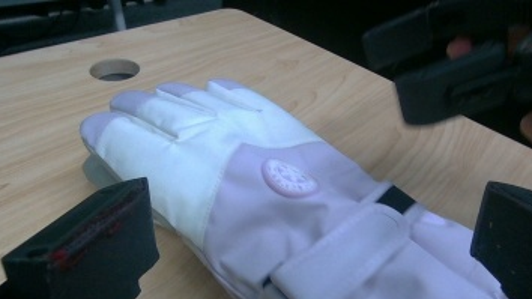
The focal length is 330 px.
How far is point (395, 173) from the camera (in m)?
0.289
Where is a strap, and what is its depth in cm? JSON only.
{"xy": [340, 263], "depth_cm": 13.7}
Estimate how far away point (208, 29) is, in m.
0.454
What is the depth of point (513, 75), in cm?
12.9
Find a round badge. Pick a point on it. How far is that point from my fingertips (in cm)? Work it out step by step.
Where the fingertips would meet: at (312, 199), depth ≈ 11.2 cm
Round badge: at (287, 178), depth ≈ 15.7 cm
Forward = object depth - fingertip depth = 15.7 - 11.2 = 4.5 cm
Right of the fingertips ≈ -0.7 cm
Down from the fingertips ≈ -0.7 cm
Distance = sqrt(forward^2 + right^2 + down^2) = sqrt(4.5^2 + (-0.7)^2 + (-0.7)^2) = 4.6 cm
